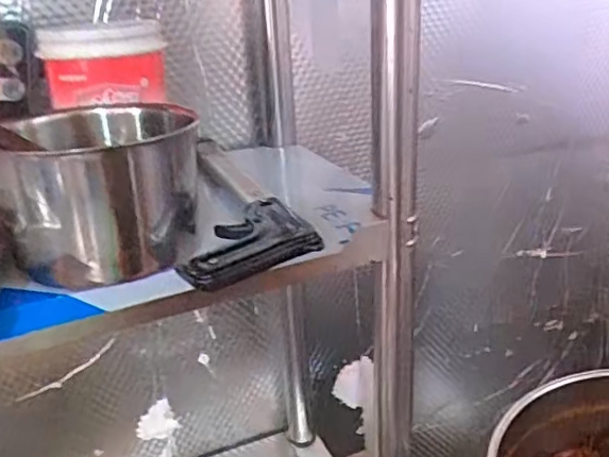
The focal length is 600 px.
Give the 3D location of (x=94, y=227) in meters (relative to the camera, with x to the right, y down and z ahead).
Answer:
(-0.146, 0.000, 0.418)

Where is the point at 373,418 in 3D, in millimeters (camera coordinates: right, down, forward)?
(116, 319, 1017)

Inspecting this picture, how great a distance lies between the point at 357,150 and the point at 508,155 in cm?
28.7

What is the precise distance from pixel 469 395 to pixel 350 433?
25.8 centimetres

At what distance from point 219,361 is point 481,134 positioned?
1.707ft

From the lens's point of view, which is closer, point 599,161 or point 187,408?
point 187,408

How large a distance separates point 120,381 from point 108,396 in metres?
0.025

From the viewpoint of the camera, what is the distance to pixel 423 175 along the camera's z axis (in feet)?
2.942

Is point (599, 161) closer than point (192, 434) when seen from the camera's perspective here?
No

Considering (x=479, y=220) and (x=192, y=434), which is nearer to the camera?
(x=192, y=434)

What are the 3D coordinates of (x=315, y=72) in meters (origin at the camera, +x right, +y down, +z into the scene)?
(0.013, -0.196, 0.757)

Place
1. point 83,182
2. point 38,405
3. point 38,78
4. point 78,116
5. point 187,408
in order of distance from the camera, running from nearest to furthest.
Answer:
point 83,182, point 78,116, point 38,78, point 38,405, point 187,408

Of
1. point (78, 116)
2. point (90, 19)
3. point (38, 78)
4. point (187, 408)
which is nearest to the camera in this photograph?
point (78, 116)

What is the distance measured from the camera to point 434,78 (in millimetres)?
833

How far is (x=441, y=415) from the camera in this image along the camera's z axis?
111.2cm

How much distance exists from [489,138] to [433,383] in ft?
1.475

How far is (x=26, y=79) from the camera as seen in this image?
537 millimetres

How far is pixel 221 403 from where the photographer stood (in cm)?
88.4

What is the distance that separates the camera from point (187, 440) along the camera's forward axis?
0.876 m

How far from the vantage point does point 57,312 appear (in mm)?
406

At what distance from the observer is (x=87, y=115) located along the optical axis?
18.74 inches

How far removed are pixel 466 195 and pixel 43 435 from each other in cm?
69.5

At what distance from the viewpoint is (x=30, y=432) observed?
0.782 meters
